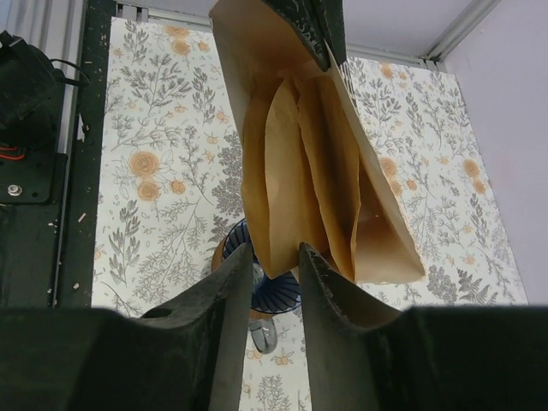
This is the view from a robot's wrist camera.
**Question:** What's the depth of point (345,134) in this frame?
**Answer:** 161 mm

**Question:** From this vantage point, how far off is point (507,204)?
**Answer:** 635 mm

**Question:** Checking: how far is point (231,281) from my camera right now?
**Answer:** 99 mm

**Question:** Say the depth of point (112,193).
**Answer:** 439 mm

